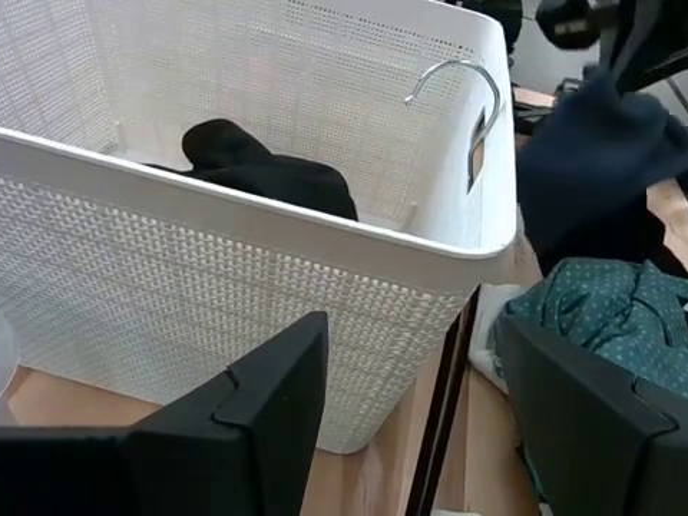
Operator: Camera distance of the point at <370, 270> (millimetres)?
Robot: 199
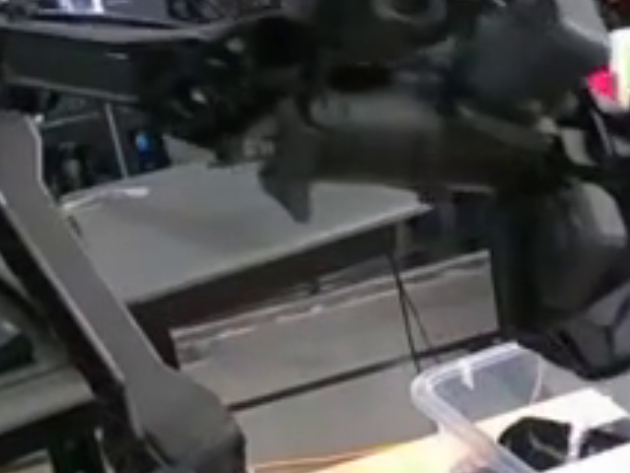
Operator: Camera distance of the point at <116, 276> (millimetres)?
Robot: 1061
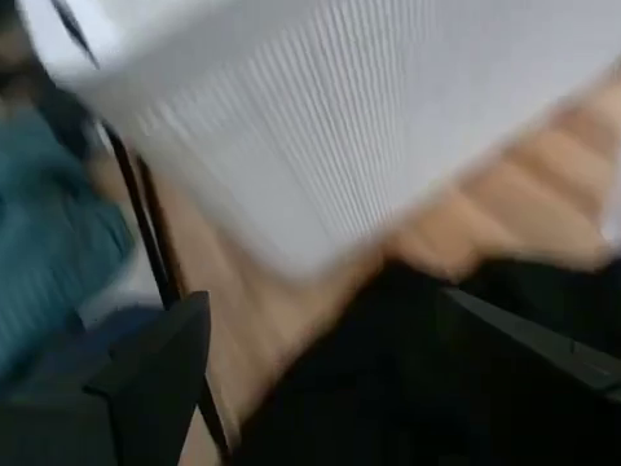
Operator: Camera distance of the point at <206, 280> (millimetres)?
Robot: 336
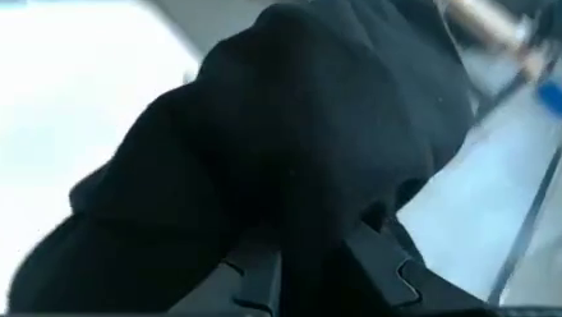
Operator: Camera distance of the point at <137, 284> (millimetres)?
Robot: 103
